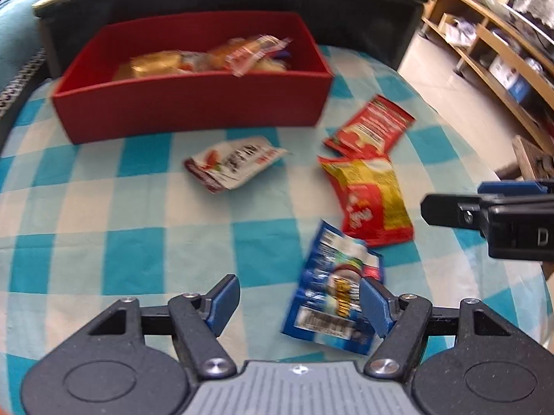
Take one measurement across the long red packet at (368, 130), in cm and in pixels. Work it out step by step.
Real size ≈ 5.7 cm
Opposite edges: (351, 118), (392, 147)
Apparent size = √((392 − 351)² + (147 − 118)²) = 50 px
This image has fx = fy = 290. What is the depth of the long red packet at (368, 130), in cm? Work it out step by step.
Distance = focal length × real size / apparent size = 290 × 5.7 / 50 = 33.1 cm
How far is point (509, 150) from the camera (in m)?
0.89
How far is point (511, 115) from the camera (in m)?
1.05
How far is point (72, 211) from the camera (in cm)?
19.9
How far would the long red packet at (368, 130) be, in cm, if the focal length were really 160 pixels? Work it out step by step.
Distance = focal length × real size / apparent size = 160 × 5.7 / 50 = 18.2 cm
